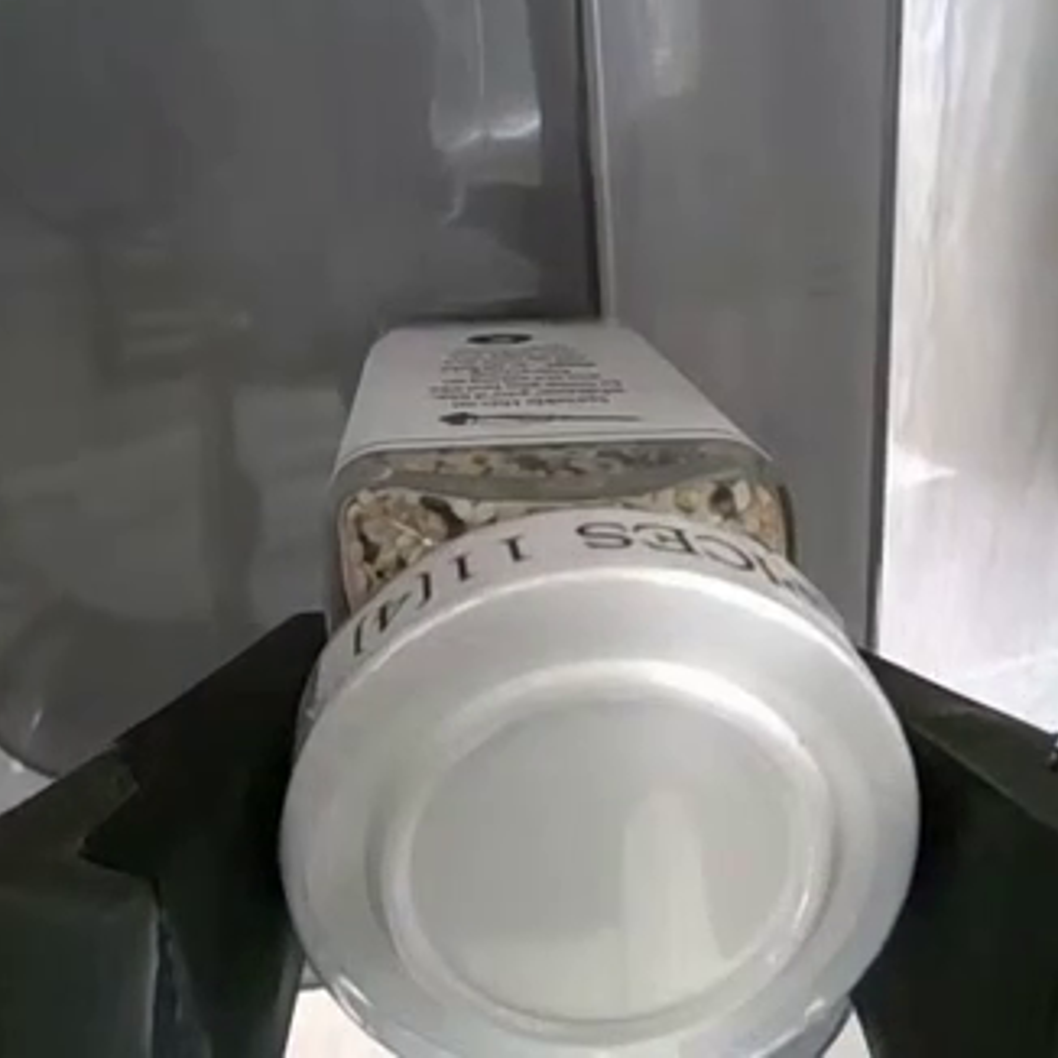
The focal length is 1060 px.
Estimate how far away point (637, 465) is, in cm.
9.5
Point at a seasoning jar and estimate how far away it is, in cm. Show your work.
Position in the image: (524, 420)
Endpoints: (334, 479), (733, 422)
Span in the image = sqrt((733 - 334)^2 + (479 - 422)^2) = 403 px
Real span: about 4.0 cm
Distance = focal length * real span / span in the image = 1060 * 4.0 / 403 = 10.5 cm
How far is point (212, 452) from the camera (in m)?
0.179
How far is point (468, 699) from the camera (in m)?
0.072
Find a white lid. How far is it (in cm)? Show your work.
Position in the image: (605, 809)
Endpoints: (293, 783), (913, 783)
Span in the image = 913 - 293 = 620 px
Real span: about 4.4 cm
Distance = focal length * real span / span in the image = 1060 * 4.4 / 620 = 7.5 cm
